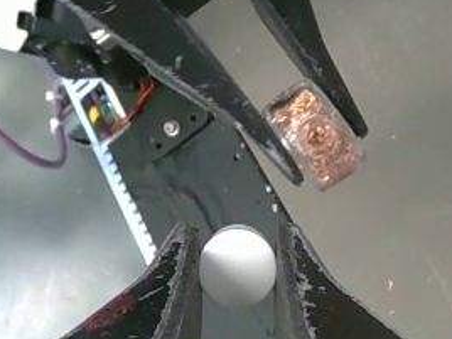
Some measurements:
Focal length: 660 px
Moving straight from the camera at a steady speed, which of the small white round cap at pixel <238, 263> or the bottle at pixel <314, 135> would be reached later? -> the bottle
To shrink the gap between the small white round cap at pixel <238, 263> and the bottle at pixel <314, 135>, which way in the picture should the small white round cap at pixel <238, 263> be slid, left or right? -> right
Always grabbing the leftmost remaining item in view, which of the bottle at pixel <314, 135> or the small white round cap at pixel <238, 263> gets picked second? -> the bottle
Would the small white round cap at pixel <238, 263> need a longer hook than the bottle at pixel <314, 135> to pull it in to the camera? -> no
